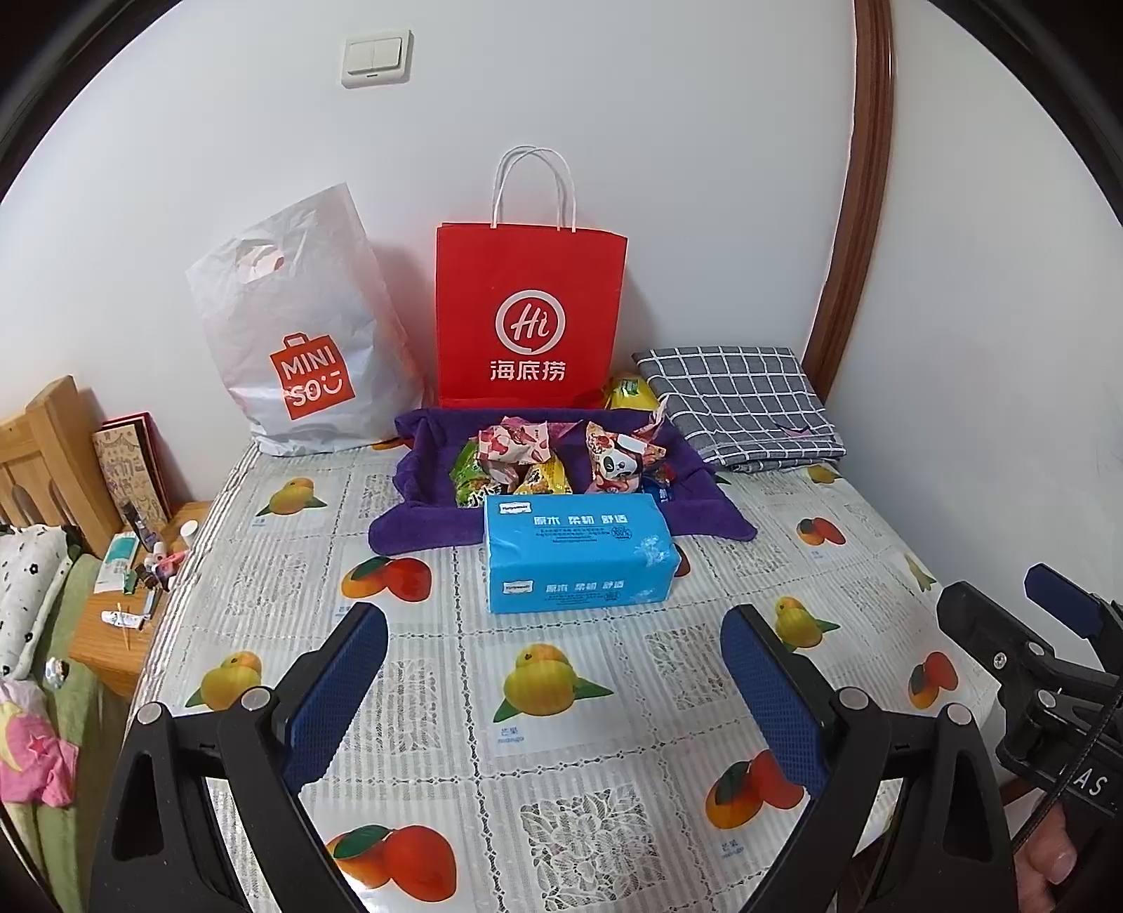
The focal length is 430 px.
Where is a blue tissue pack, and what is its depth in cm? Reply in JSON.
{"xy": [555, 550], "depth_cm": 32.6}
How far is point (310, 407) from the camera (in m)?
0.453
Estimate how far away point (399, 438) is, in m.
0.545
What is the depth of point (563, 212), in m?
0.508
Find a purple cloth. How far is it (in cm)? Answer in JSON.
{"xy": [430, 521], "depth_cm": 38.2}
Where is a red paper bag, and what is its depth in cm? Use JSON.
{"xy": [528, 299], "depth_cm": 47.6}
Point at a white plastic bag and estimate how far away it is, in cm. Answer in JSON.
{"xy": [306, 340], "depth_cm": 40.7}
